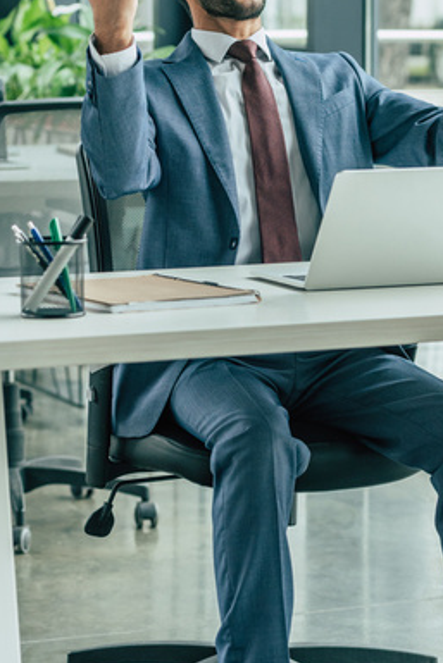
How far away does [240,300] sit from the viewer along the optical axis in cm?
209

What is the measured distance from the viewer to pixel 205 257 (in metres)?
2.56

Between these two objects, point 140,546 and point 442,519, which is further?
point 140,546

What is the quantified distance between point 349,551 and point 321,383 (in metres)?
1.19

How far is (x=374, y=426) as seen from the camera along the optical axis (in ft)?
7.93

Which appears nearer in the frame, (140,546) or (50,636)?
(50,636)

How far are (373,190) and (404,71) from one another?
2.35m

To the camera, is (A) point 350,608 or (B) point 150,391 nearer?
(B) point 150,391

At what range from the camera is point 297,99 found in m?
2.68

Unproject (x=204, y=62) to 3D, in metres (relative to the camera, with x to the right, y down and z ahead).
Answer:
(-0.03, -0.43, 2.66)

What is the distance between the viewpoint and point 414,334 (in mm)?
1995

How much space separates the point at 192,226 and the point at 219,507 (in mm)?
511

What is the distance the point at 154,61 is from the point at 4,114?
100 centimetres

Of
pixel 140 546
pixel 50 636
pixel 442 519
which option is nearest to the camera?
pixel 442 519

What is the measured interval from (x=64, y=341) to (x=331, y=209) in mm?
424

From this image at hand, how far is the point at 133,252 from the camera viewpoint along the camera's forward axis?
2.77 metres

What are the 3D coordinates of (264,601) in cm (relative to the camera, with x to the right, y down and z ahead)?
(6, 35, 220)

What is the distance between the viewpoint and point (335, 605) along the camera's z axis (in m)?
3.23

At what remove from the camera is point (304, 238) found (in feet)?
8.69

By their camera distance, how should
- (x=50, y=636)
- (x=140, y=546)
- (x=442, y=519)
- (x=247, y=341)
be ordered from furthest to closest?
(x=140, y=546)
(x=50, y=636)
(x=442, y=519)
(x=247, y=341)

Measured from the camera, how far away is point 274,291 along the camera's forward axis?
7.22ft

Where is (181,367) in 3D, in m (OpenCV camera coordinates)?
(-0.06, 0.05, 2.42)

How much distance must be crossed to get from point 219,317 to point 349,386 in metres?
0.54
